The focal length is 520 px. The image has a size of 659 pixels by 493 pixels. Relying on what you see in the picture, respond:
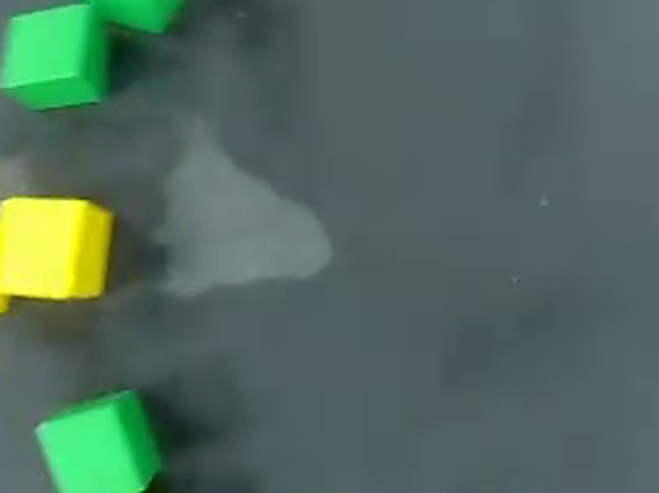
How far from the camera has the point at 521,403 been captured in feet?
0.58

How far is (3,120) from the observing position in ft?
0.57

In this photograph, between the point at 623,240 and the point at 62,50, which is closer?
the point at 62,50

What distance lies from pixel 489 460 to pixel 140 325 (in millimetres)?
137

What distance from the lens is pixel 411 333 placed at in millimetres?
177

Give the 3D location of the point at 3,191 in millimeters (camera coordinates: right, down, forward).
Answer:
(-125, -26, 172)

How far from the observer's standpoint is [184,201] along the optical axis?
176 millimetres

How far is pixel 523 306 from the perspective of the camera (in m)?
0.18

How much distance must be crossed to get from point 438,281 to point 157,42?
0.14 meters

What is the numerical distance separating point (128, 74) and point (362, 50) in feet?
0.29

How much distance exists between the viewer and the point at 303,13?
0.607 ft

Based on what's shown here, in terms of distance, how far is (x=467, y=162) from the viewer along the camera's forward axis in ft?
0.60

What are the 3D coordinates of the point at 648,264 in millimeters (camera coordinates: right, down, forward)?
(132, 3, 186)

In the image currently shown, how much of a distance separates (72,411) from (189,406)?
0.04 meters

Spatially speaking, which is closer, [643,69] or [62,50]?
[62,50]

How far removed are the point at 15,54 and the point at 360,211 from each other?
5.37 inches

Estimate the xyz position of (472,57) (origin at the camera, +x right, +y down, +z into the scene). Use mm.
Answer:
(55, -76, 188)

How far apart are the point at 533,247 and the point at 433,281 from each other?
0.137 feet

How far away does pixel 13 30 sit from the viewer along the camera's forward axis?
0.487 feet

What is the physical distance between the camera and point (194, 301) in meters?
0.17
